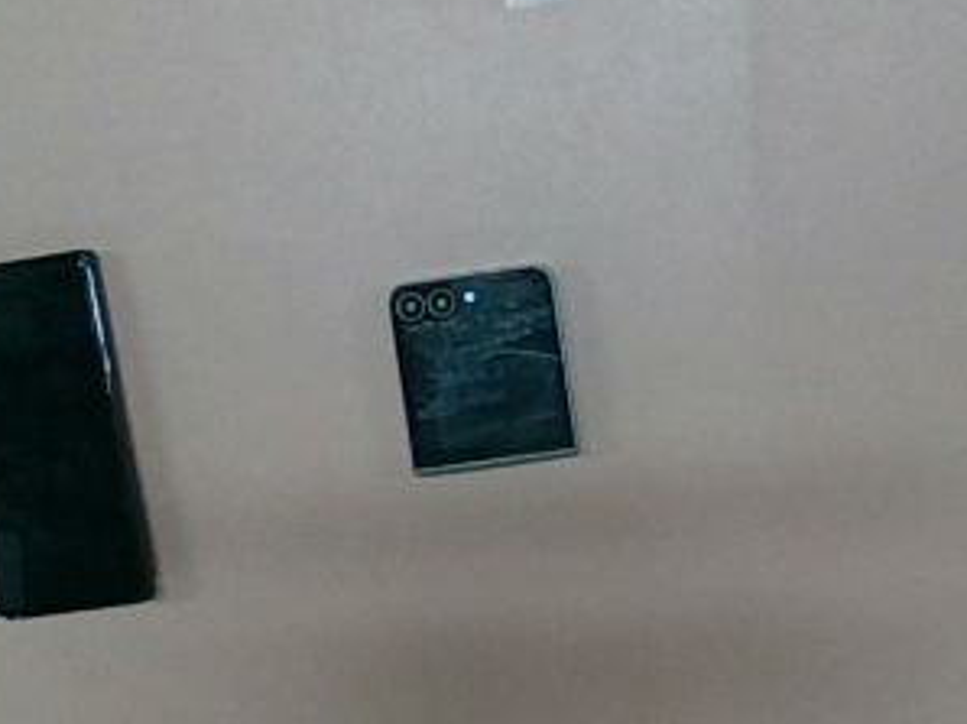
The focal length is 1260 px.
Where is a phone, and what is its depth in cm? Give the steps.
Pixel: (24, 326)
Edges: (14, 260), (78, 608)
Size in the image = √((78 - 14)² + (608 - 260)²) = 354 px
Physical size ≈ 15.7 cm
Distance from the camera = focal length · physical size / size in the image = 1260 · 15.7 / 354 = 55.9 cm
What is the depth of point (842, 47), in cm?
52.8
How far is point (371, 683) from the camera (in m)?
0.563
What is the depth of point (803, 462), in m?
0.545
